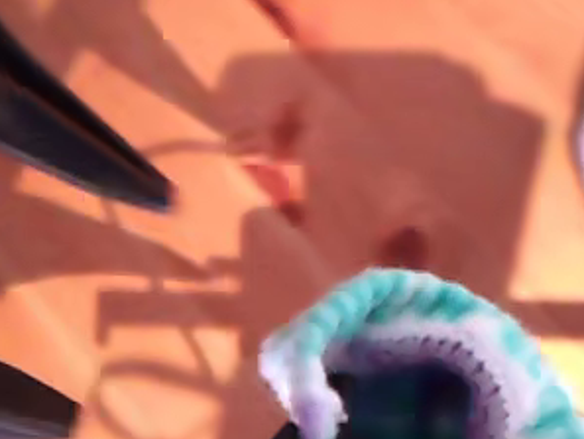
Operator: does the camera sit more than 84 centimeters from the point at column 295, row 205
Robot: Nope
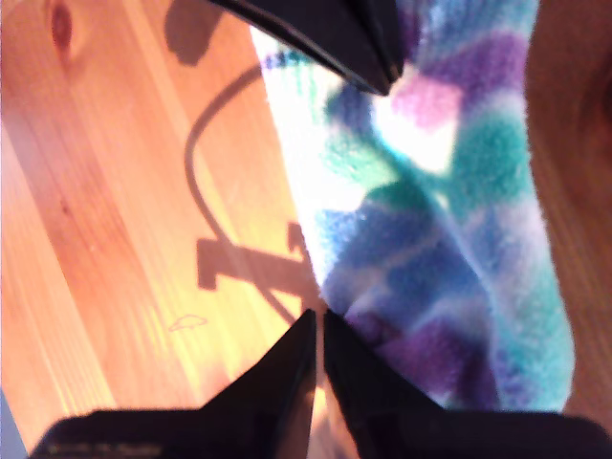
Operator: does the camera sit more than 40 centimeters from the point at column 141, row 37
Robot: Nope
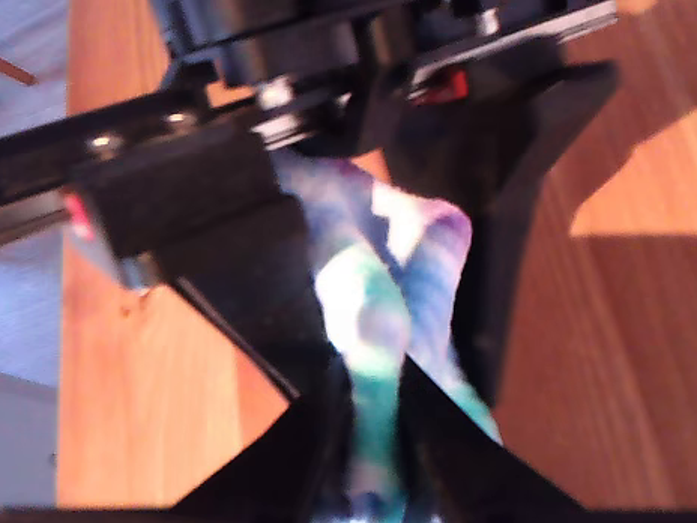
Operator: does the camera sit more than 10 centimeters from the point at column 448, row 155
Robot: Yep
